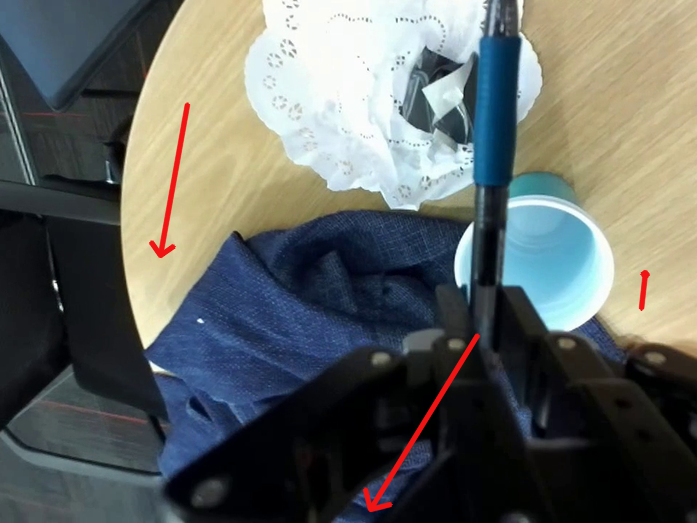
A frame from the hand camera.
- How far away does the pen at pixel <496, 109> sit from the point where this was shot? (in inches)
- 5.9 inches
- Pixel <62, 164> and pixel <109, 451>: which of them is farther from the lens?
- pixel <109, 451>
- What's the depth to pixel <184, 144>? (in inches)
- 22.0 inches
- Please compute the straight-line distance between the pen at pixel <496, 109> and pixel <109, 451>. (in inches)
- 119.9 inches
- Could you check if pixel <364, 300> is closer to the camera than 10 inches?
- nope
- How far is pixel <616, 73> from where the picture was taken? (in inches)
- 14.7 inches
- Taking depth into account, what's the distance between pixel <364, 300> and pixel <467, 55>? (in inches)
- 9.0 inches
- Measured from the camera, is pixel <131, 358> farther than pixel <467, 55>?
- yep
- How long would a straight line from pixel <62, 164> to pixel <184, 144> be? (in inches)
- 55.3 inches
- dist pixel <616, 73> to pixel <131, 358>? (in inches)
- 46.6 inches
